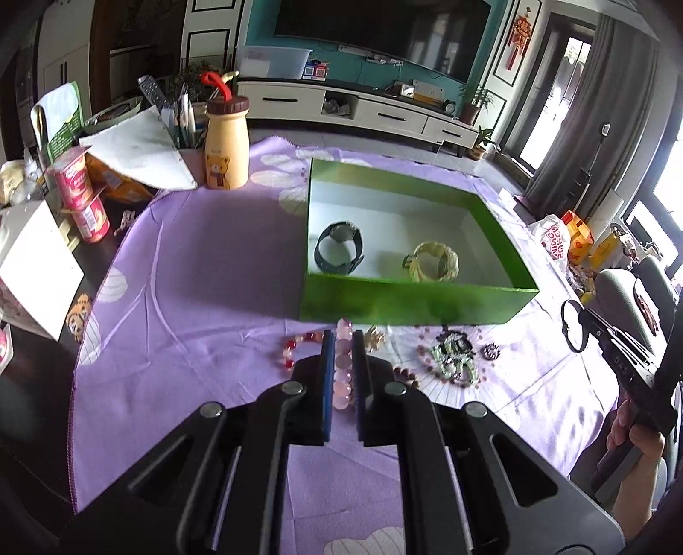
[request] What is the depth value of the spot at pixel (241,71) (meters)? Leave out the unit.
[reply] 1.24
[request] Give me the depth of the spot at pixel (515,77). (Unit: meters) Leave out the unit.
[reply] 1.69
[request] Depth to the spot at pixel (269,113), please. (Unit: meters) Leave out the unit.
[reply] 1.52
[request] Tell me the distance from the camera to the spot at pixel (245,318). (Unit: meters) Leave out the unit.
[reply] 0.24
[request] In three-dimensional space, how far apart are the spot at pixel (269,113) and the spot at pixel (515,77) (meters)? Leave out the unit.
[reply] 2.49
